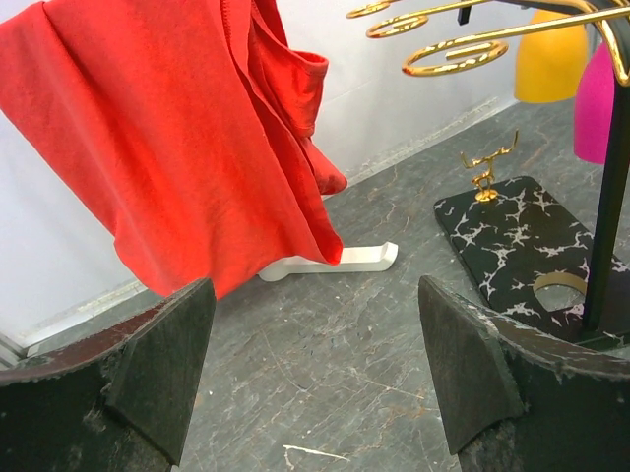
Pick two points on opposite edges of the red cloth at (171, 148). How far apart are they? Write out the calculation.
Physical size ≈ 28.7 cm
Edges: (36, 148), (316, 148)
Apparent size = 316 − 36 = 280 px
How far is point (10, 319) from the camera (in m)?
0.63
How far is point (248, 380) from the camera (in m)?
0.45
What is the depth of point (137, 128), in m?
0.36
